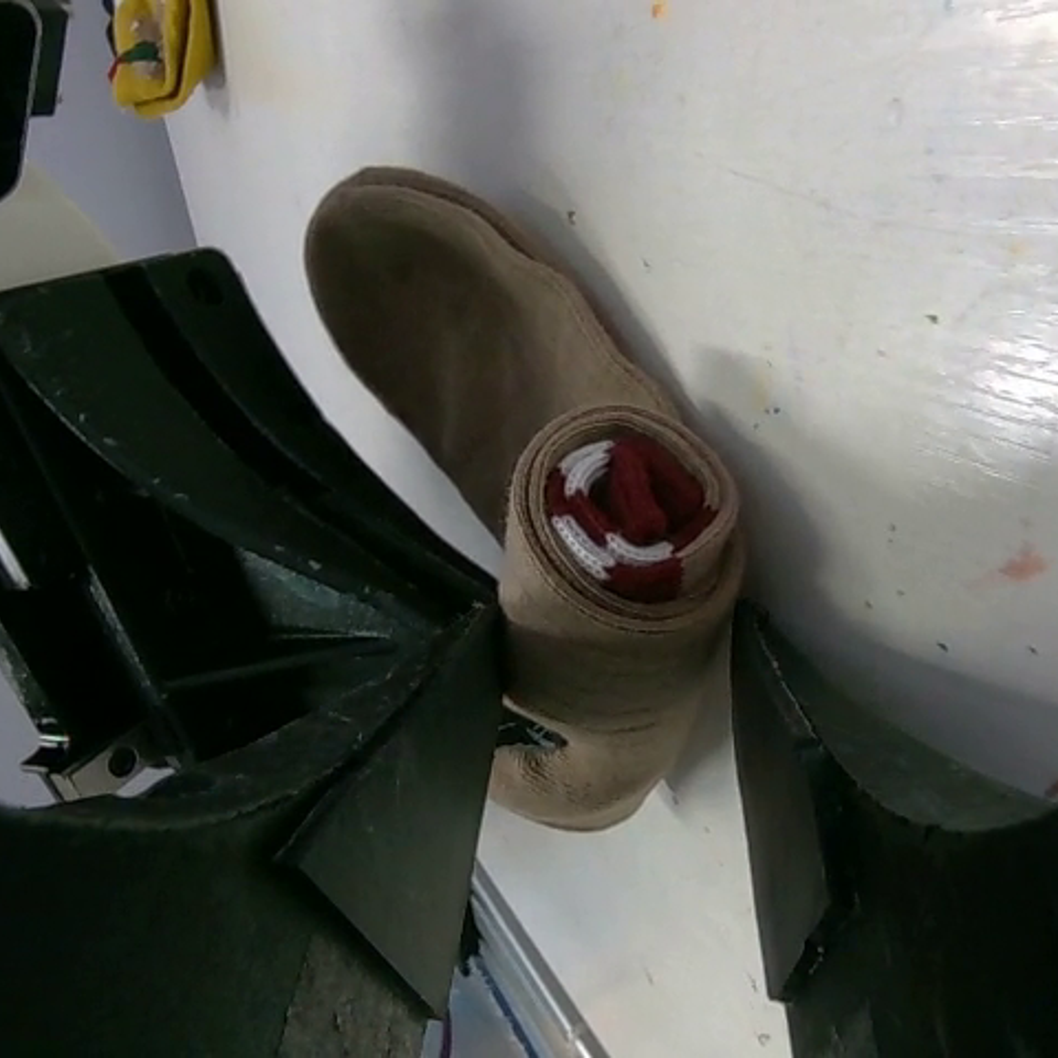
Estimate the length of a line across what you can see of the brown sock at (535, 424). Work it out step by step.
Physical size ≈ 12.4 cm
Opposite edges: (450, 185), (662, 776)
Apparent size = √((662 − 450)² + (776 − 185)²) = 628 px
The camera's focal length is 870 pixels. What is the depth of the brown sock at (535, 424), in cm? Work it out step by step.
Depth = focal length × physical size ÷ apparent size = 870 × 12.4 ÷ 628 = 17.2 cm
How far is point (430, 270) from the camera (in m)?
0.19
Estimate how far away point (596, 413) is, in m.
0.14
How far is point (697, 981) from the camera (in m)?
0.22
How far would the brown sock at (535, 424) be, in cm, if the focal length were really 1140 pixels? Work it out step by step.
Depth = focal length × physical size ÷ apparent size = 1140 × 12.4 ÷ 628 = 22.5 cm
